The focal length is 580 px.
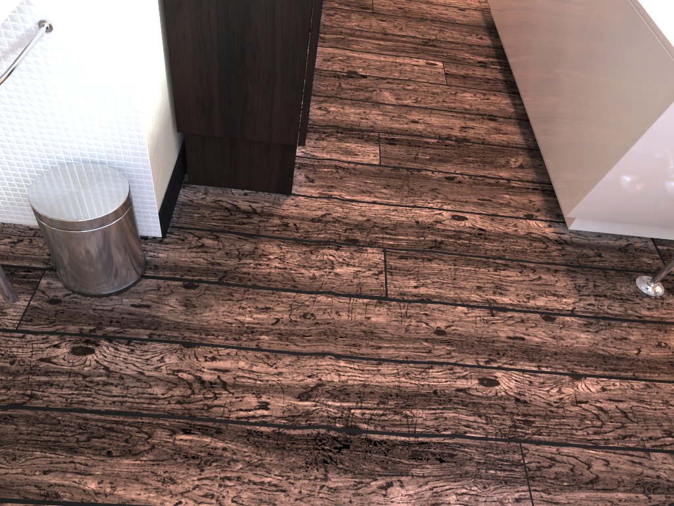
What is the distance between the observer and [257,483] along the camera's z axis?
4.07 ft

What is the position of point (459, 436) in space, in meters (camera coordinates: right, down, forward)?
(0.29, 0.38, 1.37)

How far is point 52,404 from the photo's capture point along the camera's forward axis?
4.23ft

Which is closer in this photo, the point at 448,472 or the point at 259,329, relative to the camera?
the point at 448,472

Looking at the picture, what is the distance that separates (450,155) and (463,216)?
1.08ft

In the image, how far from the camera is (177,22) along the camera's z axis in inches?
55.1

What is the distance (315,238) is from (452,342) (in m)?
0.51

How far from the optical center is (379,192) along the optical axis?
1.92 m

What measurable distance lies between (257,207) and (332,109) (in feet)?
2.12

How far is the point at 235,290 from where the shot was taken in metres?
1.56

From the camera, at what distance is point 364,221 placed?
5.95ft

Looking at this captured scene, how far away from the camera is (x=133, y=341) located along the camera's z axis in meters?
1.42

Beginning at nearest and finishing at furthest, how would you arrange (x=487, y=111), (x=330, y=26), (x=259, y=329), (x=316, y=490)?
(x=316, y=490)
(x=259, y=329)
(x=487, y=111)
(x=330, y=26)

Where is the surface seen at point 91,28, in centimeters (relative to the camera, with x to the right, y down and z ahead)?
(-49, -49, 116)

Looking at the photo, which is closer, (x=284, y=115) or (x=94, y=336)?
(x=94, y=336)

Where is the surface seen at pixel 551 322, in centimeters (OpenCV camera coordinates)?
(60, 13, 163)

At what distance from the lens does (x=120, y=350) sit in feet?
4.59

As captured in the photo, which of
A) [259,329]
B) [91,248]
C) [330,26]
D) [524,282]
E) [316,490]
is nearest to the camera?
[316,490]

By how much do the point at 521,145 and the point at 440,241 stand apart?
69cm

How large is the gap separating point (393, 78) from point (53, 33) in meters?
1.56

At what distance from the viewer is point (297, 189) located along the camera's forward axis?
6.16ft

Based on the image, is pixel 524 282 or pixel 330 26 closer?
pixel 524 282

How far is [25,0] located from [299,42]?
0.60m
